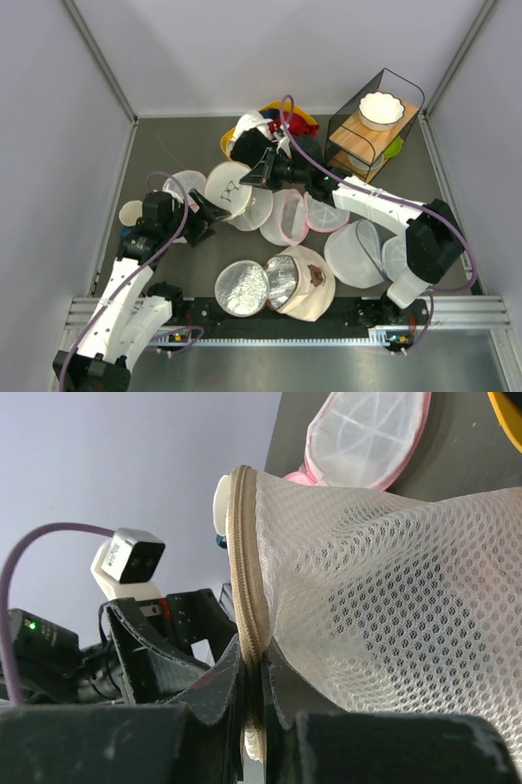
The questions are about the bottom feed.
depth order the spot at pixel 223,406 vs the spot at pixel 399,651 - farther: The spot at pixel 223,406.
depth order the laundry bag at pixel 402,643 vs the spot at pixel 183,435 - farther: The spot at pixel 183,435.
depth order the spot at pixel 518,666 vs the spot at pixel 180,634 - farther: The spot at pixel 180,634.
